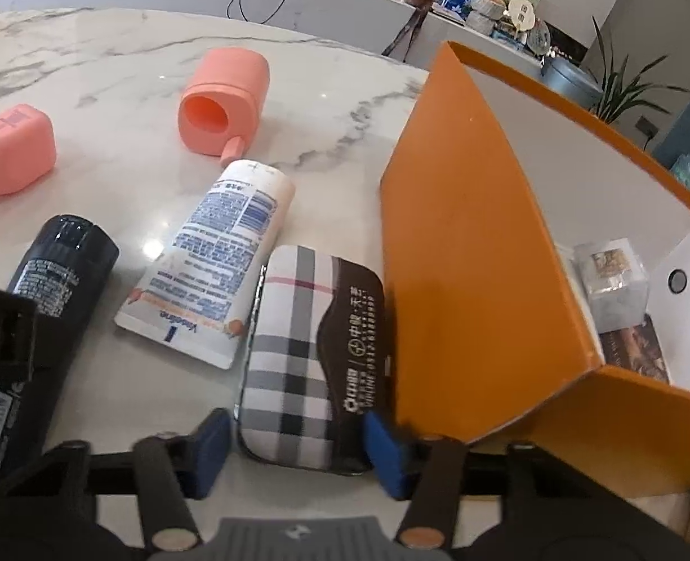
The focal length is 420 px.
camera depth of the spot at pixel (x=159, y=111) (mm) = 282
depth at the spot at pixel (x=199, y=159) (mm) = 258
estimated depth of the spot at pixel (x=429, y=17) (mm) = 1402
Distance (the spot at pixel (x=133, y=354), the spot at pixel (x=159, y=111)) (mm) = 206
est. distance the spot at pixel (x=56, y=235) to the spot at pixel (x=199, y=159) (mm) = 123
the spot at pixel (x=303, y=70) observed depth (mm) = 393
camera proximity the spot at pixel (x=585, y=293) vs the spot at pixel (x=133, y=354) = spot at pixel (x=133, y=354)
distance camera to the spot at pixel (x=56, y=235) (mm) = 154
